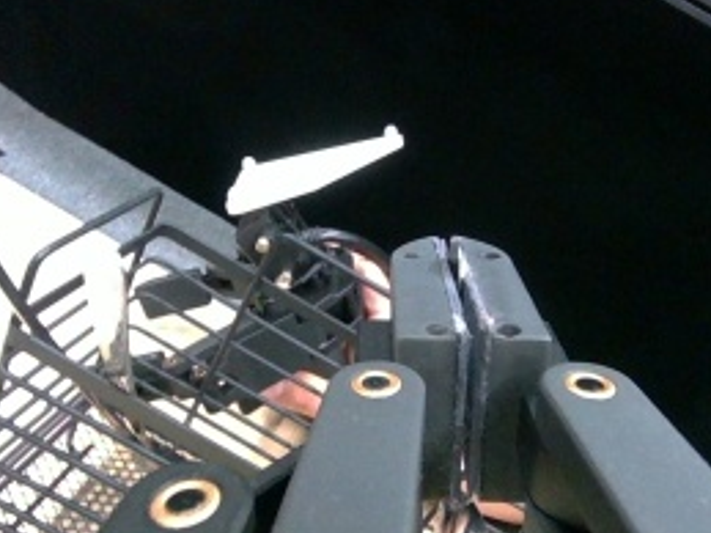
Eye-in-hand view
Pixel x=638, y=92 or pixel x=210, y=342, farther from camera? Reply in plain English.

Pixel x=638, y=92 is farther.

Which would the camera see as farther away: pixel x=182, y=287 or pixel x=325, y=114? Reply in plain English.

I think pixel x=325, y=114.

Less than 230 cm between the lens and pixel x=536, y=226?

yes

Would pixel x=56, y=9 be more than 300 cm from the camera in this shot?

no

